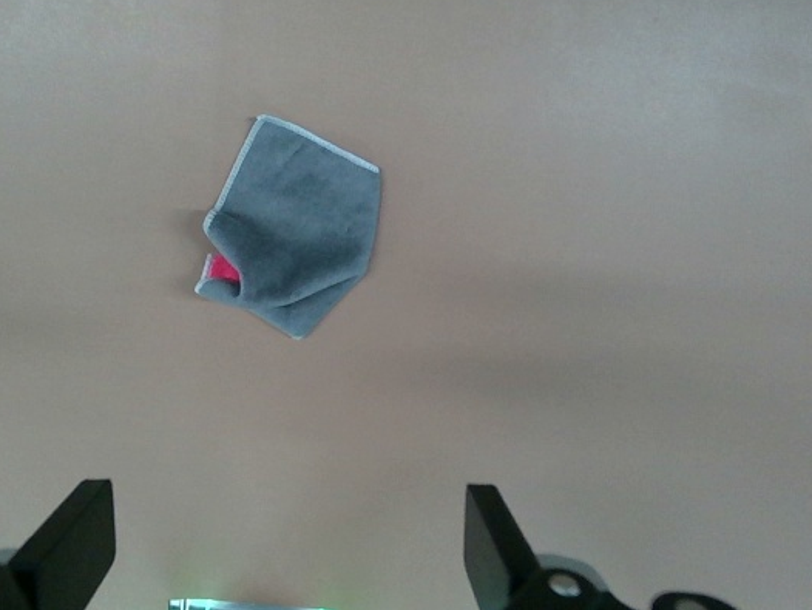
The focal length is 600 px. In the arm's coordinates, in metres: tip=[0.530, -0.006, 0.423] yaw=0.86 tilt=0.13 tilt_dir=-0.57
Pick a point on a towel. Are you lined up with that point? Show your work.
Towel: at (290, 226)
Going straight down, the gripper lands at: (310, 236)
Offset right in the picture ≈ -0.018 m
Offset up in the picture ≈ 0.010 m
Picture right, in the arm's axes = (cos(yaw), sin(yaw)) = (cos(0.86), sin(0.86)) = (0.652, 0.758)
Picture up, in the arm's axes = (-sin(yaw), cos(yaw)) = (-0.758, 0.652)
Move = offset right * picture right + offset up * picture up = -0.018 * (0.652, 0.758) + 0.010 * (-0.758, 0.652) = (-0.019, -0.007) m
New position = tip + move = (0.530, -0.006) + (-0.019, -0.007) = (0.511, -0.013) m
Length of the move = sqrt((-0.019)^2 + (-0.007)^2) = 0.02025 m
Lined up (within 0.02 m)? 0.02025 >= 0.02, so no
